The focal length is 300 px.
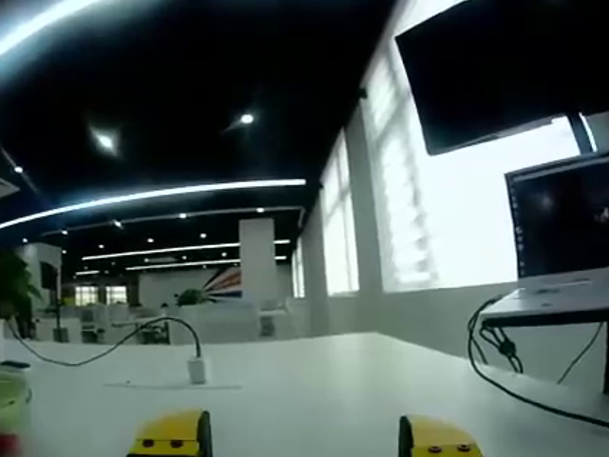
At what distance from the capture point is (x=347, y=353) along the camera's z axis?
73.1 cm

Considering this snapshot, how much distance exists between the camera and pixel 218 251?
5570 millimetres

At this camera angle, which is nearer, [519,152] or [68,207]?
[519,152]

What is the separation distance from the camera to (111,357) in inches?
29.58

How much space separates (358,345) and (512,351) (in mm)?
462

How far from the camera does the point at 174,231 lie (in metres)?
5.46

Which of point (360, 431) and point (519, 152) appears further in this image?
point (519, 152)

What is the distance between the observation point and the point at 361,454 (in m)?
0.22

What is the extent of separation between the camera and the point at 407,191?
179.2cm

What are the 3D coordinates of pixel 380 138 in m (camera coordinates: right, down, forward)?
(0.574, -0.712, 2.234)

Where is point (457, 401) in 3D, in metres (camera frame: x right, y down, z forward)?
(0.196, 0.215, 0.304)

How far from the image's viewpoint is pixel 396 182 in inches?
77.50

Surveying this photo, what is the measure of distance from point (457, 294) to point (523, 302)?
1022 millimetres

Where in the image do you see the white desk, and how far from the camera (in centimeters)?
[315, 394], 41.4 centimeters

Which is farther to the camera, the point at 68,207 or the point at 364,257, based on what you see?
the point at 68,207

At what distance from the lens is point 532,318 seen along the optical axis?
25.6 cm

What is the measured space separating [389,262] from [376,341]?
1262 mm

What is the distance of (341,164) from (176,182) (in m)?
2.42
